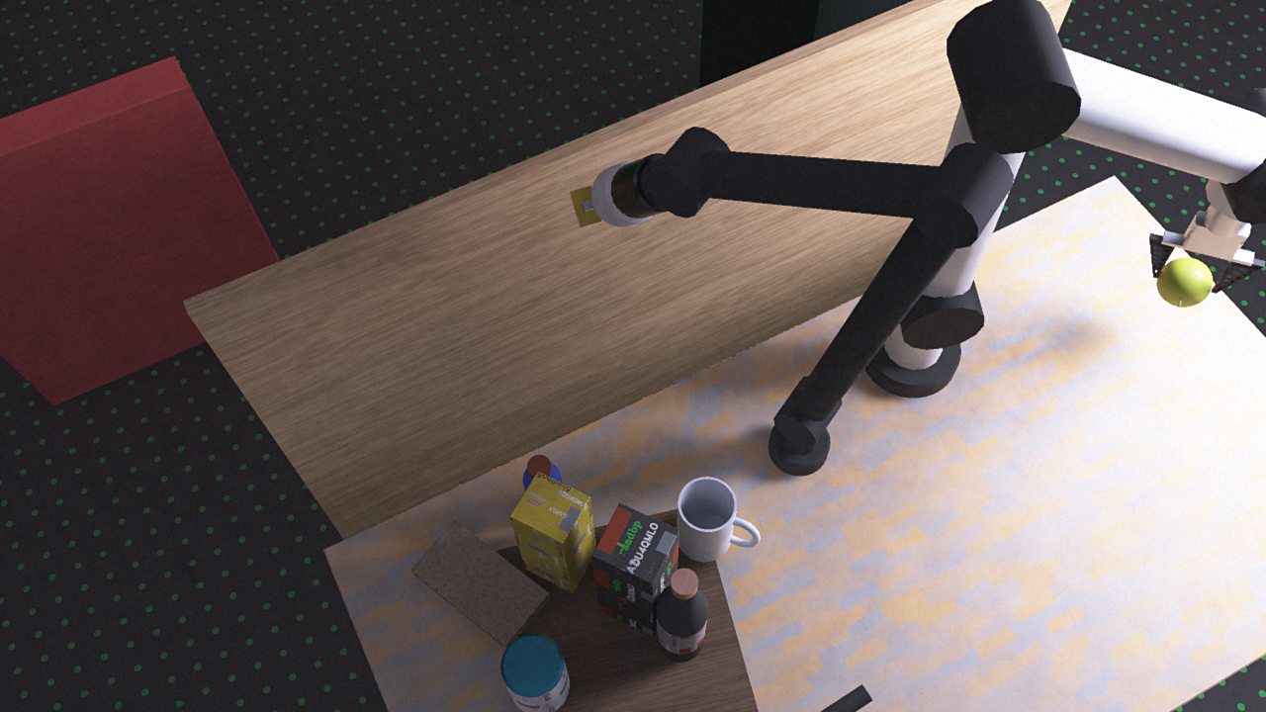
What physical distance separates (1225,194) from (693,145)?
2.090 ft

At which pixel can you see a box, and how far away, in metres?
(634, 567), 1.255 metres

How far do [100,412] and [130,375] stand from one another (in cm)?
11.0

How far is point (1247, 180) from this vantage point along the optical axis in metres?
1.235

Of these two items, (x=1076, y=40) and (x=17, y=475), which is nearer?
(x=17, y=475)

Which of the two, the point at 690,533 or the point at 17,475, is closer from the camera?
the point at 690,533

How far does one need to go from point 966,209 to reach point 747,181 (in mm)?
221

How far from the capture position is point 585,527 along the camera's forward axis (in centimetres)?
136.2

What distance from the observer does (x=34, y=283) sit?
2.302 metres

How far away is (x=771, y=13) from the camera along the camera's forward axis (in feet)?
7.581

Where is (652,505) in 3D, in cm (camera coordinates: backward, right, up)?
(-151.8, 2.6, -20.2)

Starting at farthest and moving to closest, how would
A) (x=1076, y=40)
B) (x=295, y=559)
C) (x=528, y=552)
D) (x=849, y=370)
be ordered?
(x=1076, y=40) → (x=295, y=559) → (x=528, y=552) → (x=849, y=370)

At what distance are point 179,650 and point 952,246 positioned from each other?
6.455 ft

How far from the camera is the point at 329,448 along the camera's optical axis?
1.722m

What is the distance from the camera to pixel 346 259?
1385mm

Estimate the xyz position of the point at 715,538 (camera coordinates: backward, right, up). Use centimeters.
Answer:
(-140.3, 10.3, -22.8)

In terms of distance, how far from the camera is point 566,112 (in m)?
3.049

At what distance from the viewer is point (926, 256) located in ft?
3.384
